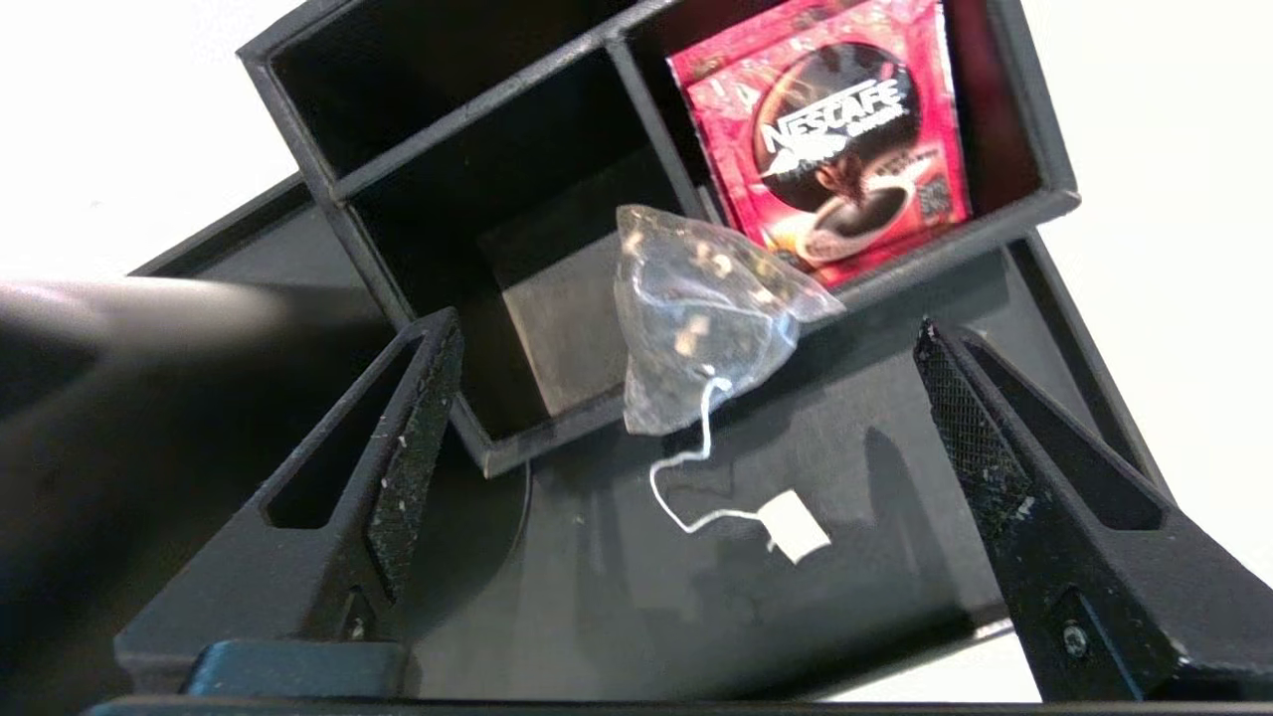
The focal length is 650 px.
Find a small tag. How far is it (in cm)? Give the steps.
Location: (793, 528)
Opposite edges: (770, 501), (807, 554)
Apparent span = sqrt((807 - 770)^2 + (554 - 501)^2) = 65 px
Physical span ≈ 2.2 cm
Distance from the camera = focal length * physical span / apparent span = 650 * 2.2 / 65 = 22.0 cm
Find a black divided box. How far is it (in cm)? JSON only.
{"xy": [483, 120], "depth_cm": 15.8}
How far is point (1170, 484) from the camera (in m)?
0.21
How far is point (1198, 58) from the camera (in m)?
0.20
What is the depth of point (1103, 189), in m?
0.21
